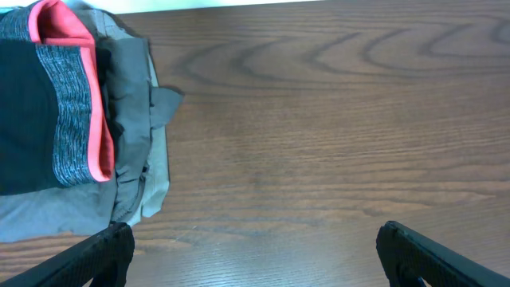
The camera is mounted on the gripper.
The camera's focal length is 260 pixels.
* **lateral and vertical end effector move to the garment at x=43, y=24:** Left by 24.0cm / up by 6.6cm.
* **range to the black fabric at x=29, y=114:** 26.2cm.
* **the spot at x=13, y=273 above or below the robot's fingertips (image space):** Below.
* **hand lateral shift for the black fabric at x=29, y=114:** Left by 23.3cm.
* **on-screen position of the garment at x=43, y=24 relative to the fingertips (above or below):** Above.
